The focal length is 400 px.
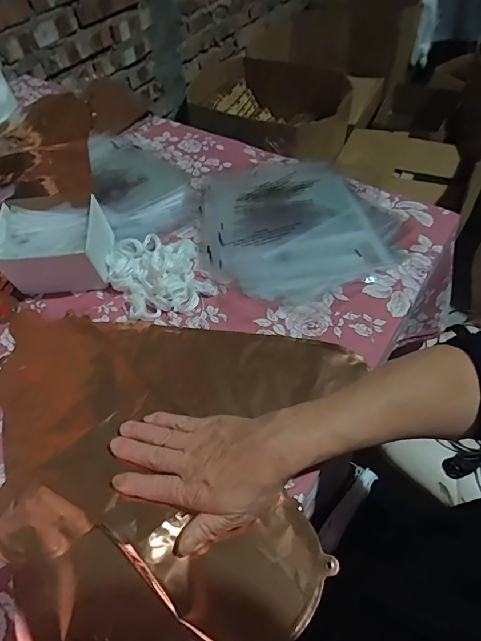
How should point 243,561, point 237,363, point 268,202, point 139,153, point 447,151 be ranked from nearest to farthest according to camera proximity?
point 243,561 → point 237,363 → point 268,202 → point 139,153 → point 447,151

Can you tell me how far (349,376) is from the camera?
0.42 metres

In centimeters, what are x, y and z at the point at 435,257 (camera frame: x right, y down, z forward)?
(25.2, -8.2, 51.2)

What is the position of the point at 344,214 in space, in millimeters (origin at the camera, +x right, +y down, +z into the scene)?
(145, -148, 552)

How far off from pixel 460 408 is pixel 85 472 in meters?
0.34

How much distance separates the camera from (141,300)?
485 mm

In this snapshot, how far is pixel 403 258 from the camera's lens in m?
0.51

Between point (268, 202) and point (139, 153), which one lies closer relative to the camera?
point (268, 202)

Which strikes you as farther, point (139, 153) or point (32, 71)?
point (32, 71)

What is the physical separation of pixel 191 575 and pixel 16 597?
14.4 cm

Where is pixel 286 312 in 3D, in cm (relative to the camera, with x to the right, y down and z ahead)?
(5.5, -0.9, 47.4)

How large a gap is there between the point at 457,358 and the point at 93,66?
125.0 centimetres

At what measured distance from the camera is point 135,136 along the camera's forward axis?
717mm

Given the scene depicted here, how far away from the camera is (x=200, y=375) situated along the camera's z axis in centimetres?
42.4

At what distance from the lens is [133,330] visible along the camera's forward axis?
0.47m

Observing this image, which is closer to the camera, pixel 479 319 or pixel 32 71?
pixel 479 319

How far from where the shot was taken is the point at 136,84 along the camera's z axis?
1268 millimetres

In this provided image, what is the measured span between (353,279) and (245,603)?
1.169ft

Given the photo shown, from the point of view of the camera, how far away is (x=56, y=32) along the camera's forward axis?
1.00 m

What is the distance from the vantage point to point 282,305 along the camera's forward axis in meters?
0.48

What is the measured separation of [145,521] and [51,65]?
1163 millimetres

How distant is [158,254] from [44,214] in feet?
0.47

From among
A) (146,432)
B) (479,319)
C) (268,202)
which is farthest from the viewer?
(479,319)
